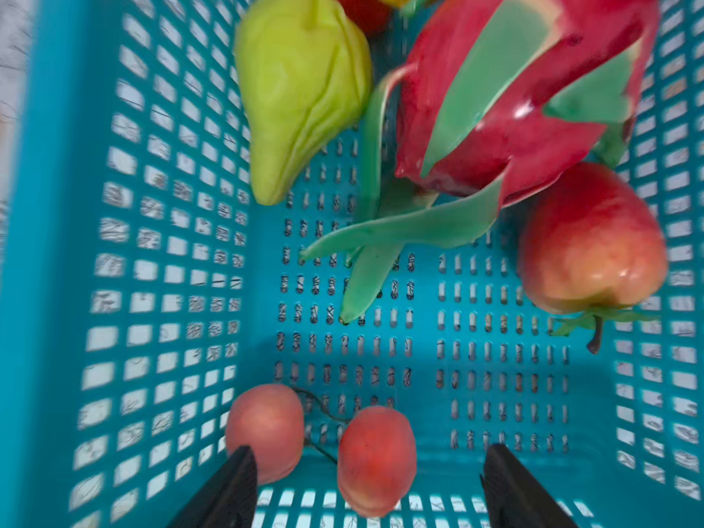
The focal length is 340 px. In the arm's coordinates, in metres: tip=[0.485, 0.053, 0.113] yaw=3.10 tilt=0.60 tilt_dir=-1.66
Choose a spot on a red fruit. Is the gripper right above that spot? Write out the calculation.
Red fruit: pixel (378, 446)
Where the gripper would land: (363, 406)
Offset right in the image ~ 0.007 m
Offset up in the image ~ -0.014 m
Image right, in the arm's axes = (cos(yaw), sin(yaw)) = (cos(3.10), sin(3.10)) = (-0.999, 0.042)
Image up, in the arm's axes = (-sin(yaw), cos(yaw)) = (-0.042, -0.999)
Move = offset right * image right + offset up * image up = 0.007 * (-0.999, 0.042) + (-0.014) * (-0.042, -0.999) = (-0.006, 0.014) m
Target = tip + move = (0.485, 0.053) + (-0.006, 0.014) = (0.479, 0.067) m
Length of the move = sqrt((-0.006)**2 + 0.014**2) = 0.015 m
Lined up (within 0.02 m)? 0.015 < 0.02, so yes
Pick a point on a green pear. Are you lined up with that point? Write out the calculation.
Green pear: pixel (304, 67)
Where the gripper would land: (363, 406)
Offset right in the image ~ -0.024 m
Offset up in the image ~ 0.134 m
Image right, in the arm's axes = (cos(yaw), sin(yaw)) = (cos(3.10), sin(3.10)) = (-0.999, 0.042)
Image up, in the arm's axes = (-sin(yaw), cos(yaw)) = (-0.042, -0.999)
Move = offset right * image right + offset up * image up = -0.024 * (-0.999, 0.042) + 0.134 * (-0.042, -0.999) = (0.018, -0.135) m
Target = tip + move = (0.485, 0.053) + (0.018, -0.135) = (0.503, -0.082) m
Length of the move = sqrt(0.018**2 + (-0.135)**2) = 0.136 m
Lined up (within 0.02 m)? 0.136 >= 0.02, so no
